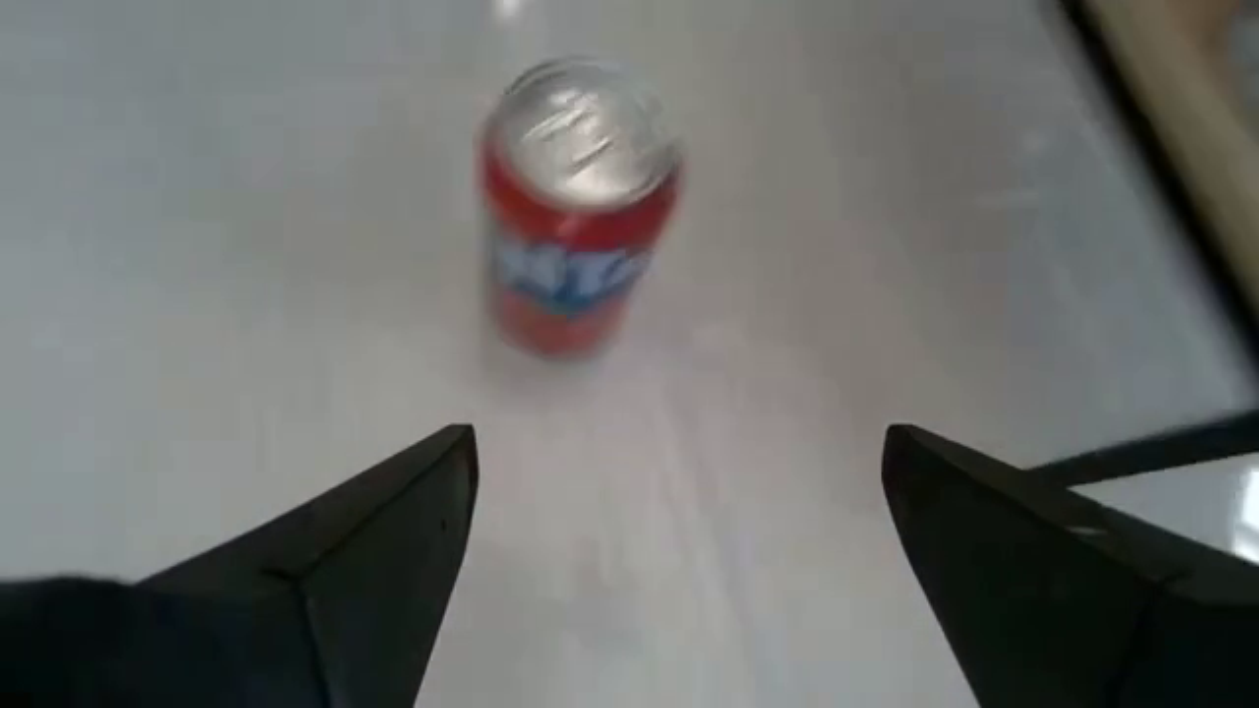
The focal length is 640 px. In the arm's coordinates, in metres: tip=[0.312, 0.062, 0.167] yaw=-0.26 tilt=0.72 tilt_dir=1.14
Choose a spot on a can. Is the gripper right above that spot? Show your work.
Can: pixel (573, 203)
Going straight down, the gripper lands at: (599, 537)
Gap right in the picture ≈ -0.021 m
Gap up in the picture ≈ 0.083 m
Picture right, in the arm's axes = (cos(yaw), sin(yaw)) = (cos(-0.26), sin(-0.26)) = (0.966, -0.257)
Picture up, in the arm's axes = (-sin(yaw), cos(yaw)) = (0.257, 0.966)
Move = gap right × picture right + gap up × picture up = -0.021 × (0.966, -0.257) + 0.083 × (0.257, 0.966) = (0.001, 0.086) m
Target = tip + move = (0.312, 0.062) + (0.001, 0.086) = (0.313, 0.148) m
Length of the move = √(0.001² + 0.086²) = 0.086 m
Lined up (within 0.02 m)? 0.086 ≥ 0.02, so no
